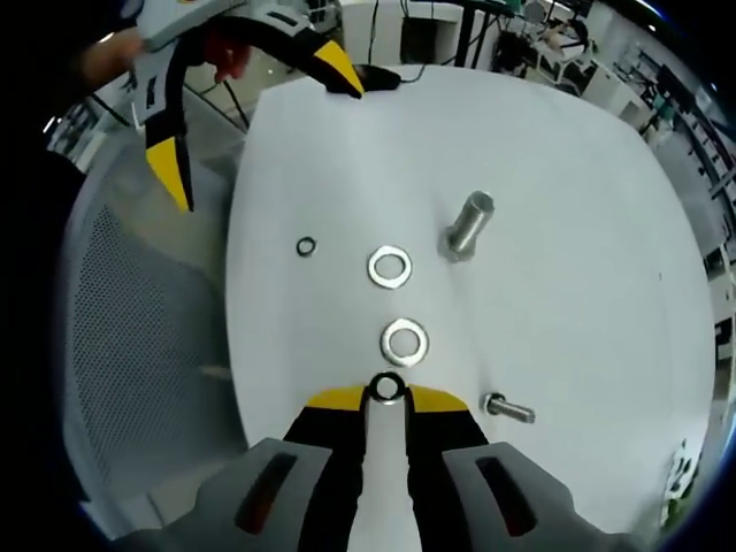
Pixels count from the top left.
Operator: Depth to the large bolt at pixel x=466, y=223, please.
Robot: The distance from the camera to the large bolt at pixel x=466, y=223 is 15.3 cm.
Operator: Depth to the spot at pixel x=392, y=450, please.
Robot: The distance from the camera to the spot at pixel x=392, y=450 is 15.3 cm.
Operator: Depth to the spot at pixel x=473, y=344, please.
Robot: The distance from the camera to the spot at pixel x=473, y=344 is 17.6 cm.
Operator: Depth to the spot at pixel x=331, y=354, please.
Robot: The distance from the camera to the spot at pixel x=331, y=354 is 17.7 cm.
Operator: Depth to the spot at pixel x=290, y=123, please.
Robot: The distance from the camera to the spot at pixel x=290, y=123 is 26.1 cm.
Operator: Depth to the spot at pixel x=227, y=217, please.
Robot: The distance from the camera to the spot at pixel x=227, y=217 is 23.6 cm.
